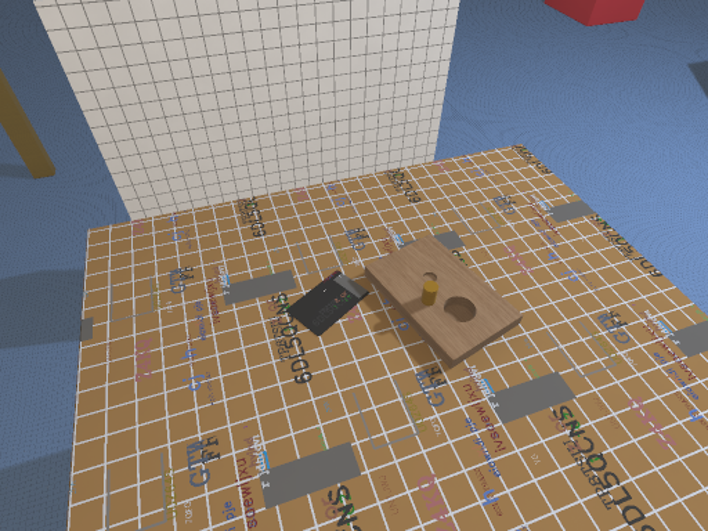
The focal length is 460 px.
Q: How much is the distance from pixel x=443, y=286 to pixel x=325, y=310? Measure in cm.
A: 13.8
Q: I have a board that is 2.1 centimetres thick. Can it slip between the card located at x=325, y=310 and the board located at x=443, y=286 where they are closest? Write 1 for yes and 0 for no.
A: 0
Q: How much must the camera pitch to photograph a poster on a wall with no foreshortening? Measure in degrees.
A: 47
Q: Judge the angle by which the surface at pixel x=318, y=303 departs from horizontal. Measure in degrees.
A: 0
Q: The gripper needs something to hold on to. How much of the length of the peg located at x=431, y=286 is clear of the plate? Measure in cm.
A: 2.4
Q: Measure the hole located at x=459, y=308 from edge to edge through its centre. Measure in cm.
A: 3.6
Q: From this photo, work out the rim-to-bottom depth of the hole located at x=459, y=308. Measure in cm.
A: 1.5
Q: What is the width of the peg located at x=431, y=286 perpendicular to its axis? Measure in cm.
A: 1.7
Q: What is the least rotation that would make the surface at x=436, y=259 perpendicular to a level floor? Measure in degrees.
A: 90
